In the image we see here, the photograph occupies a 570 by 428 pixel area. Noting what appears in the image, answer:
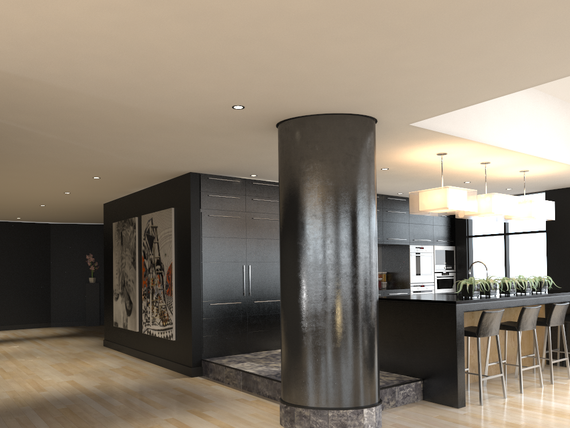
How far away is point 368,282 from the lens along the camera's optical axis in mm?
4353

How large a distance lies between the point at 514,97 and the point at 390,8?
3882 mm

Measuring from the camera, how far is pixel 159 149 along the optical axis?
5617 mm

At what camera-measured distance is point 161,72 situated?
3500 mm

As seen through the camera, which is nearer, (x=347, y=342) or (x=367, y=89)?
(x=367, y=89)

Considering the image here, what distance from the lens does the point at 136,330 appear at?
8129 mm

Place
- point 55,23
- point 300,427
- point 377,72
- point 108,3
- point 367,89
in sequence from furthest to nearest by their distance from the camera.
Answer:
point 300,427 > point 367,89 > point 377,72 > point 55,23 > point 108,3

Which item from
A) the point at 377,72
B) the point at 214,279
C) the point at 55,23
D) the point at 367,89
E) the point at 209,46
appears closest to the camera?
the point at 55,23

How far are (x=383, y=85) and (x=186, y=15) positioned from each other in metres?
1.61

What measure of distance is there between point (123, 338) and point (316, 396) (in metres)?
5.48

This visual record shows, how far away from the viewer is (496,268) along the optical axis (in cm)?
959

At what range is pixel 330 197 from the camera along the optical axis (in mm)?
4363

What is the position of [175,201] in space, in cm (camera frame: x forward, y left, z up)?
(719, 154, 17)

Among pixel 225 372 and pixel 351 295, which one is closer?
pixel 351 295

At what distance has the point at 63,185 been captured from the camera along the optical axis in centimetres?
779

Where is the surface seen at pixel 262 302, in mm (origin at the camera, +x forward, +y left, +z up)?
(7307, 331, -1284)

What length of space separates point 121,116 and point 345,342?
2.72 meters

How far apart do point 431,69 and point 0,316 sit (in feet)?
41.1

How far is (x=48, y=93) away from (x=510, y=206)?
521 cm

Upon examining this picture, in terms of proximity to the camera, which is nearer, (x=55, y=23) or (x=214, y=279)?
(x=55, y=23)

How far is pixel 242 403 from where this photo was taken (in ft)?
17.0

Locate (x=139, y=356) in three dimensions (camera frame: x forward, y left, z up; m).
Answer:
(8.04, 2.37, -2.31)

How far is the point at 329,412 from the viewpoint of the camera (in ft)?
13.6
